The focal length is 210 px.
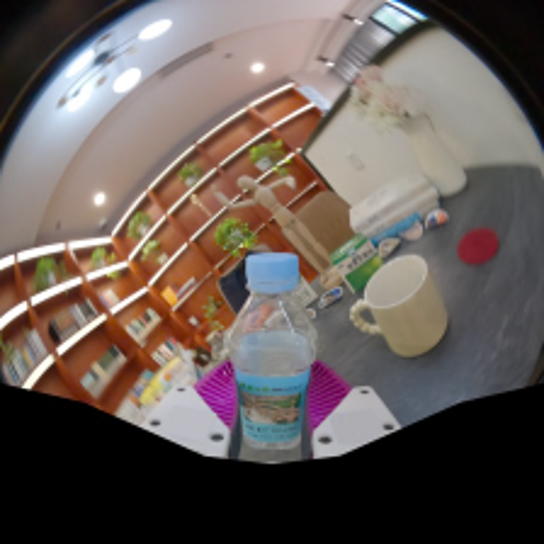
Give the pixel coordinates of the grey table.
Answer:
(474, 304)

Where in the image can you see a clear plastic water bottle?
(273, 353)

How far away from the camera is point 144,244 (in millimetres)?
2299

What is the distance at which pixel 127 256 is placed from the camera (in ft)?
7.426

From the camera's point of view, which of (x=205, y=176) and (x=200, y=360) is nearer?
(x=205, y=176)

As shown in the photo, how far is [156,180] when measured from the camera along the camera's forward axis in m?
2.070

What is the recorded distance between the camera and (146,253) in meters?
2.240

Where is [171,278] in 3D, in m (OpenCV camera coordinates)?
(-1.305, 0.092, 2.493)

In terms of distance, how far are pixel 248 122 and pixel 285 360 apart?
2.797 metres

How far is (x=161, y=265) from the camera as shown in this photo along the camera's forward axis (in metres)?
2.431

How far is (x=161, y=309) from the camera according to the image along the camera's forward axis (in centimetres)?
245.9

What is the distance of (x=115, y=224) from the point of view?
215.2 centimetres

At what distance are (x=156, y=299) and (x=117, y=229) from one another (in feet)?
3.555

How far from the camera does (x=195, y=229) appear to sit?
7.806 ft

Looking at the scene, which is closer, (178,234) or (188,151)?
(188,151)

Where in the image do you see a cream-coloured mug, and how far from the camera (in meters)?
(404, 307), 0.161 meters

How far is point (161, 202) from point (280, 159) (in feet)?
4.940

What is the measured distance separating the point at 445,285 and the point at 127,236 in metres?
3.031

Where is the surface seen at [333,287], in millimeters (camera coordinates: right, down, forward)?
(135, 38, 460)

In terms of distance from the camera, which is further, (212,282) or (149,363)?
(212,282)
